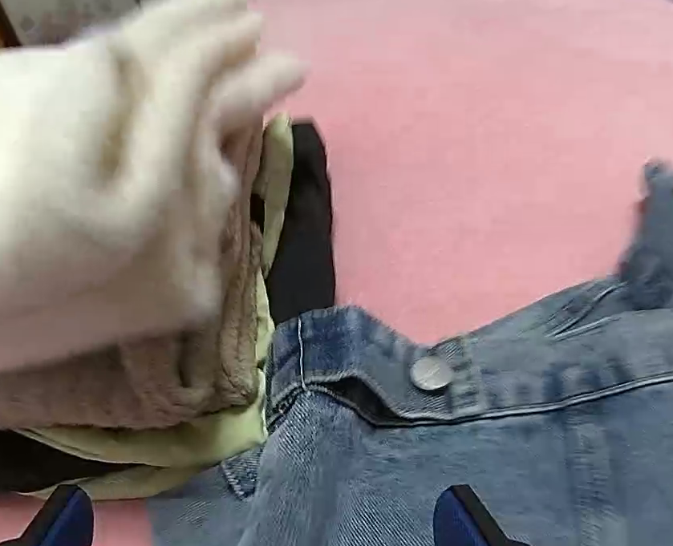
pixel of the pink bed	x=501, y=139
farther one between point x=633, y=395 and point x=655, y=508	point x=633, y=395
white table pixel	white table not visible
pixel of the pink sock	no pink sock in view
real distance point x=596, y=436 to point x=321, y=531 (metres)	0.11
